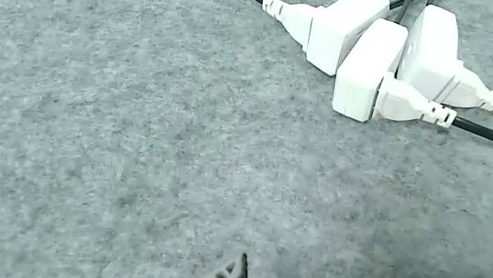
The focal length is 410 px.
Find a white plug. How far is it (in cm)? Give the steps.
Position in the image: (376, 55)
Edge pixels: (343, 114), (392, 22)
Size in pixels = √((392 − 343)² + (114 − 22)²) = 104 px
True size ≈ 4.4 cm
Distance = focal length × true size / size in pixels = 410 × 4.4 / 104 = 17.3 cm
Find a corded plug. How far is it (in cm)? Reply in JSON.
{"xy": [431, 67], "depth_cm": 16.5}
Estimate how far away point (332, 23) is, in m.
0.168
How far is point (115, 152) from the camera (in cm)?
15.9
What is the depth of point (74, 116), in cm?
16.3
